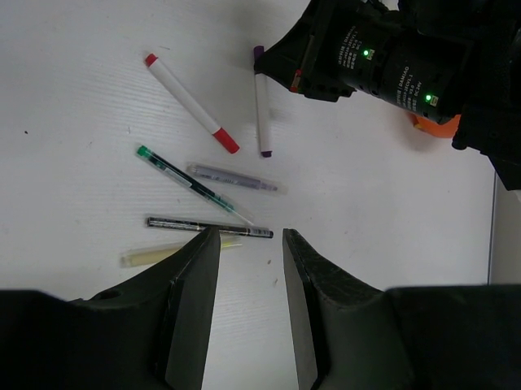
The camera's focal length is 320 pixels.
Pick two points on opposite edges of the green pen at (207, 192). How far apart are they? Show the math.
Real size ≈ 14.3 cm
Edge pixels: (138, 149), (253, 221)
Size in pixels = √((253 - 138)² + (221 - 149)²) = 136 px
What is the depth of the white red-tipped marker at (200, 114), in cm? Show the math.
Real size ≈ 12.3 cm
Edge pixels: (147, 57), (235, 152)
Size in pixels = √((235 - 147)² + (152 - 57)²) = 129 px
Distance from the camera = focal length · real size / size in pixels = 320 · 12.3 / 129 = 30.5 cm
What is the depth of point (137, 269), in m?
0.299
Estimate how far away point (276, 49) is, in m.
0.320
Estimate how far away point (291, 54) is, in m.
0.309
